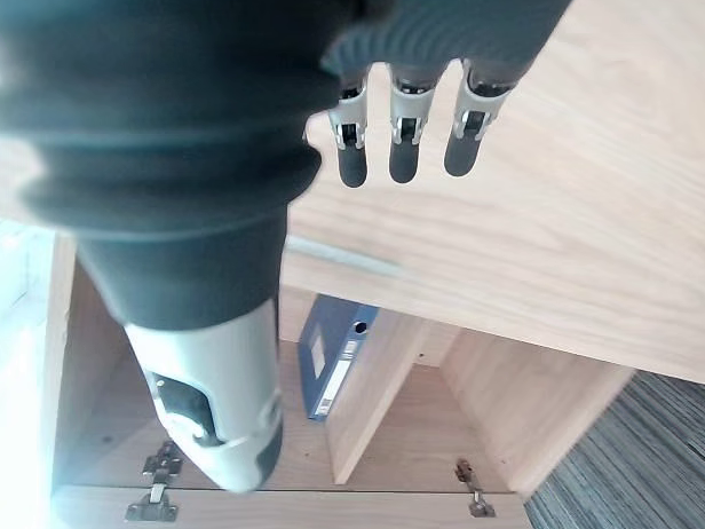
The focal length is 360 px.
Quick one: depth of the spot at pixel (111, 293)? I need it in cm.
6.0 centimetres
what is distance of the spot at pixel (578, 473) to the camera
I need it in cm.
64.9 centimetres
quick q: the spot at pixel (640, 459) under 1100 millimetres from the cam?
yes
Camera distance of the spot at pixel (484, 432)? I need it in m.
0.726 metres
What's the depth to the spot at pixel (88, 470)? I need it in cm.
40.6 centimetres
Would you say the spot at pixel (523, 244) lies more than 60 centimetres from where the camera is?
no
